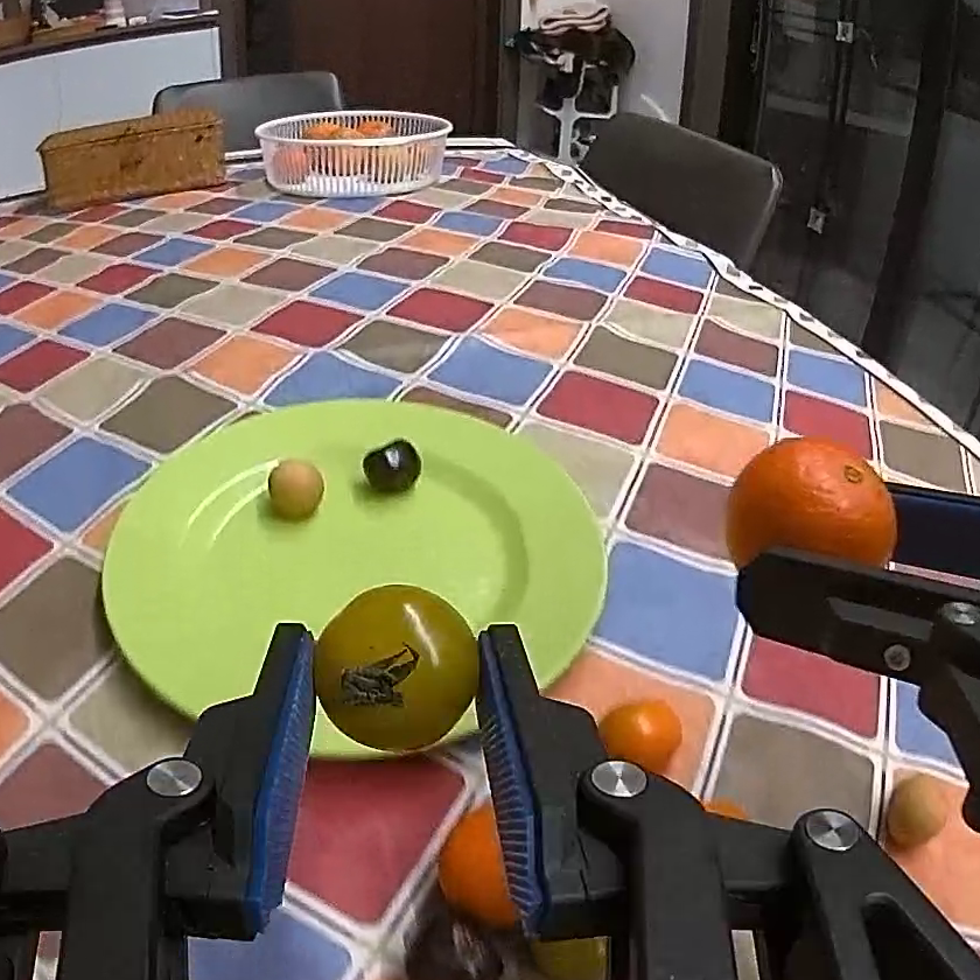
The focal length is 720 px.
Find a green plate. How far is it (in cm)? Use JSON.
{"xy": [496, 531], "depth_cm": 33.4}
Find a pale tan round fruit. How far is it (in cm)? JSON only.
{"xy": [924, 799], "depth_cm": 18.7}
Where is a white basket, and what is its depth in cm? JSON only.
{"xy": [399, 162], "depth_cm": 85.0}
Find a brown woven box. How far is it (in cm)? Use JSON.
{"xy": [172, 152], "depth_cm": 86.6}
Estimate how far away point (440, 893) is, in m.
0.20
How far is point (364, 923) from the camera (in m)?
0.19
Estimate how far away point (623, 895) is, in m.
0.07
